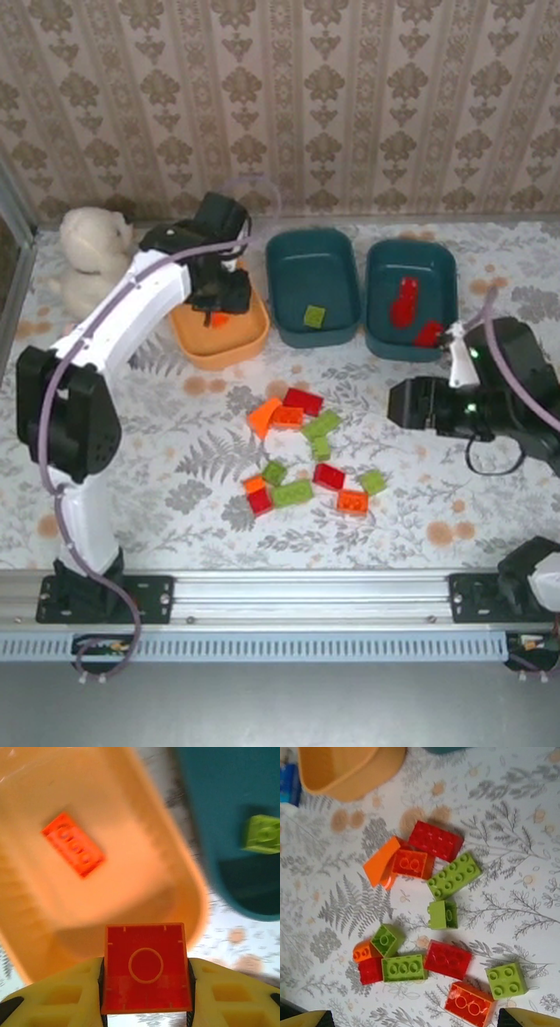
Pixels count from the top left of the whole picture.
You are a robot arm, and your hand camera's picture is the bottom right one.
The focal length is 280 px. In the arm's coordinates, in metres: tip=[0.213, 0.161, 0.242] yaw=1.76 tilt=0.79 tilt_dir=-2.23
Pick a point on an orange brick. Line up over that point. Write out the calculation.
Orange brick: pixel (470, 1005)
Where the gripper would land: (541, 972)
Gap right in the picture ≈ -0.068 m
Gap up in the picture ≈ -0.035 m
Picture right, in the arm's axes = (cos(yaw), sin(yaw)) = (cos(1.76), sin(1.76)) = (-0.188, 0.982)
Picture up, in the arm's axes = (-sin(yaw), cos(yaw)) = (-0.982, -0.188)
Move = gap right · picture right + gap up · picture up = -0.068 · (-0.188, 0.982) + (-0.035) · (-0.982, -0.188) = (0.047, -0.060) m
Goal = tip + move = (0.213, 0.161) + (0.047, -0.060) = (0.260, 0.101) m
Length of the move = √(0.047² + (-0.060)²) = 0.076 m
Lined up to begin with (within 0.02 m)? 0.076 ≥ 0.02, so no
